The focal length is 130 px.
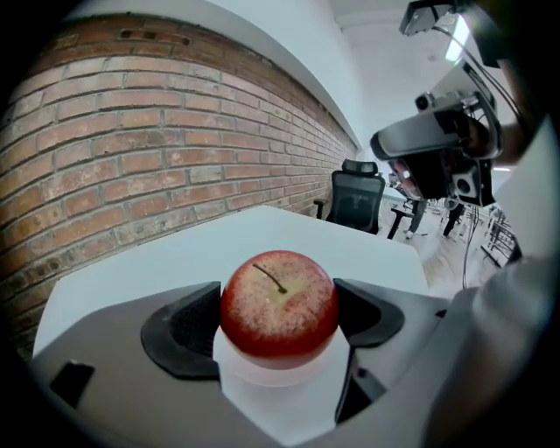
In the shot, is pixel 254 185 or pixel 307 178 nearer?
pixel 254 185

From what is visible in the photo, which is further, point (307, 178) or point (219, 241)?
point (307, 178)

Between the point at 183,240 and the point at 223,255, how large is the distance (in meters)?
0.134

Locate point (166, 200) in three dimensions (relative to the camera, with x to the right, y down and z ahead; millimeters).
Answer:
(-294, -57, 276)

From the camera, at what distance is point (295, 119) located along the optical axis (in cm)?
59.3

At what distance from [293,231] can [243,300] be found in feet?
0.954

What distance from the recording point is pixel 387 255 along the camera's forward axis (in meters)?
0.240

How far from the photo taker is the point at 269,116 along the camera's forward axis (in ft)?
1.511

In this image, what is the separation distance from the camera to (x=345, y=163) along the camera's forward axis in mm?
1124

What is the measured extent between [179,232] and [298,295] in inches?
15.21

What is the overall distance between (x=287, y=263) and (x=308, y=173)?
864 mm

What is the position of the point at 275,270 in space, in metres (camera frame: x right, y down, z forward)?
(-0.003, 0.029, 0.076)

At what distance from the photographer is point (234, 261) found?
0.238 m

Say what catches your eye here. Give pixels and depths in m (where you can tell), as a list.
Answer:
- white plate (273, 381)
- apple (278, 303): 0.063 m
- brick wall (131, 149)

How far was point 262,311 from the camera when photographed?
0.198 feet

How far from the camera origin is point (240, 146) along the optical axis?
0.406m

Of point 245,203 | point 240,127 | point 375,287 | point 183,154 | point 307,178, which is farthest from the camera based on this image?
point 307,178

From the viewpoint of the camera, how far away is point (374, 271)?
0.671 feet
